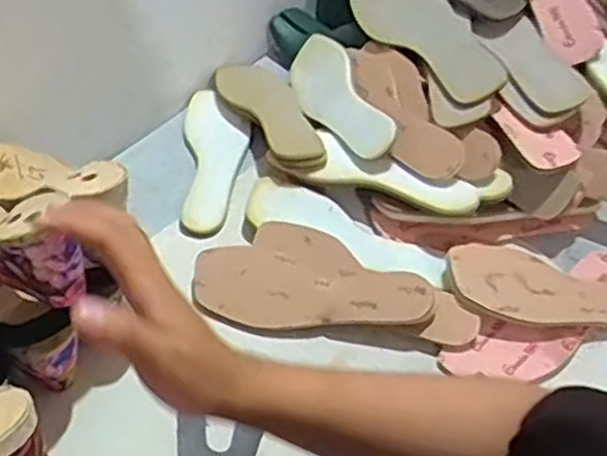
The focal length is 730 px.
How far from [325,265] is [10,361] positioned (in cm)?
32.9

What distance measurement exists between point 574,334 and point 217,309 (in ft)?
1.139

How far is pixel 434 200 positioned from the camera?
78.9 centimetres

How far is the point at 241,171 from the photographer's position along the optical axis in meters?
0.918

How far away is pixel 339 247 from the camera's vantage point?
777mm

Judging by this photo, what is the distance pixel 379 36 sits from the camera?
0.905m

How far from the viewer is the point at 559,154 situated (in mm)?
793

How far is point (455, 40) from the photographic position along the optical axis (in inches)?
33.88

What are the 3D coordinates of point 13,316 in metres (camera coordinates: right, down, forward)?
(-0.260, 0.078, 0.615)

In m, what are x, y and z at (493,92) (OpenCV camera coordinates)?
(0.193, -0.140, 0.820)

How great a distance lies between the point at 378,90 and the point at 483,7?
139mm

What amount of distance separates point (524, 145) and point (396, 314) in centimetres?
22.2

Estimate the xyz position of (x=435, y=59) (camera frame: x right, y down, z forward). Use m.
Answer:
(0.141, -0.186, 0.866)

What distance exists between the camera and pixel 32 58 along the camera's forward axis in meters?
0.735

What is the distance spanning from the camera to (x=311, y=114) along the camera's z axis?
0.917 m

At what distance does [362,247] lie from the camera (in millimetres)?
794
